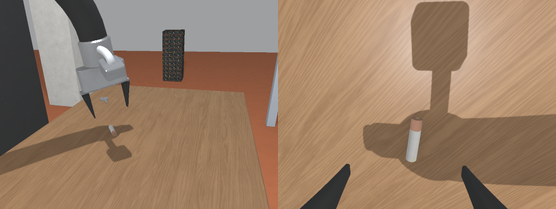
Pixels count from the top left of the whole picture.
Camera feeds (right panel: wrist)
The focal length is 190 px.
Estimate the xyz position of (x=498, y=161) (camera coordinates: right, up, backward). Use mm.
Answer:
(77, -54, -183)

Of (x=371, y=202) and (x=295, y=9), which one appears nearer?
(x=295, y=9)

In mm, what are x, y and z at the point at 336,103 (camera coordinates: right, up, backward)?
(-78, 1, -180)

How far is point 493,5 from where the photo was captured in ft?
0.479

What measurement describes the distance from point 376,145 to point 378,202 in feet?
0.249

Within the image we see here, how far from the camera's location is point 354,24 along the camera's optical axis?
157 millimetres

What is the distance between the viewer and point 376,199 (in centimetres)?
21.1

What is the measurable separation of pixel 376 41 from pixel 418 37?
35 millimetres

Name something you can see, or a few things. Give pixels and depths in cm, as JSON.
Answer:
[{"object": "battery", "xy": [414, 138], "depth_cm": 17.2}]

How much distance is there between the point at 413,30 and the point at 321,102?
0.364ft

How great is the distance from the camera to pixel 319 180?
211mm

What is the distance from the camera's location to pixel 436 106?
0.172 meters

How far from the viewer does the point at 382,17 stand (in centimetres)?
15.4

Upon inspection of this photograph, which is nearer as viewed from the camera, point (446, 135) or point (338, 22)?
point (338, 22)

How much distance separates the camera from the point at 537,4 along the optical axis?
14.4cm

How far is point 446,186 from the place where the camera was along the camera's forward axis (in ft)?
0.646

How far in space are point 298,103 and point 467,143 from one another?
6.71 inches
